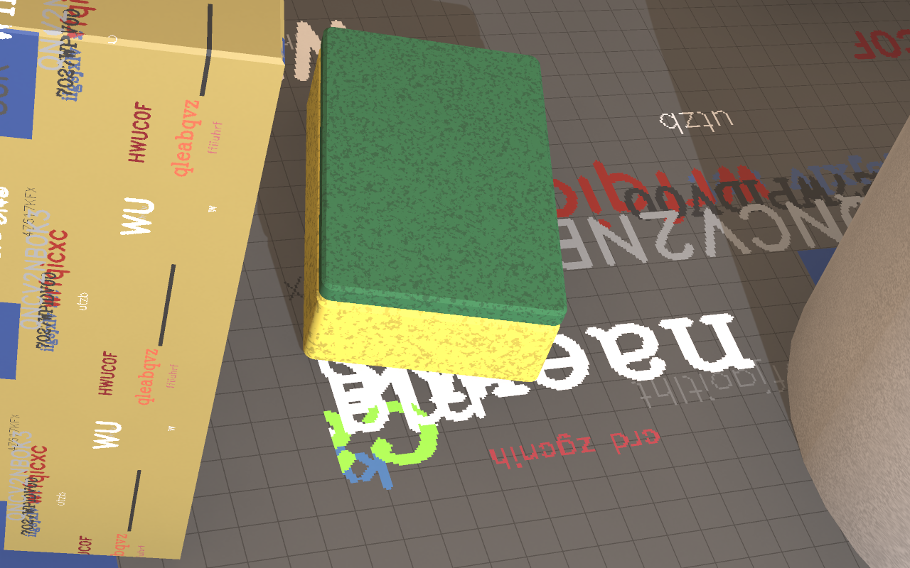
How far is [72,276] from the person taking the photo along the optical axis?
324 mm

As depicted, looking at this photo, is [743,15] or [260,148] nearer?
[260,148]

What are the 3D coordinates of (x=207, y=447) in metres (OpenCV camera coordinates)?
(-0.061, 0.040, 0.426)

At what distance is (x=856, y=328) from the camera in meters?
0.440

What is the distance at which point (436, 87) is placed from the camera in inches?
19.02

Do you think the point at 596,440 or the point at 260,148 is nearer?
the point at 260,148

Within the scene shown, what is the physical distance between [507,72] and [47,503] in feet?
0.618

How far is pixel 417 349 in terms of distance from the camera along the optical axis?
448 mm

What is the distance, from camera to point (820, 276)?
0.515m

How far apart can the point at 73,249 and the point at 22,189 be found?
0.70 inches

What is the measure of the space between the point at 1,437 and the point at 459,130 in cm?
16.5

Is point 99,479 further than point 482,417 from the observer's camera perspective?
No

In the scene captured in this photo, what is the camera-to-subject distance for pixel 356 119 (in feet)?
1.534

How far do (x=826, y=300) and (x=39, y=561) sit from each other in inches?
8.45

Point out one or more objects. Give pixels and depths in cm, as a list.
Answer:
- sponge (429, 209): 45.2 cm

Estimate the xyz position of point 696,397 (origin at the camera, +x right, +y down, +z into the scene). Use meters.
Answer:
(0.066, 0.031, 0.473)

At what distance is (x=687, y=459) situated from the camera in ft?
1.504

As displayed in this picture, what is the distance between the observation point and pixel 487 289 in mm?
439
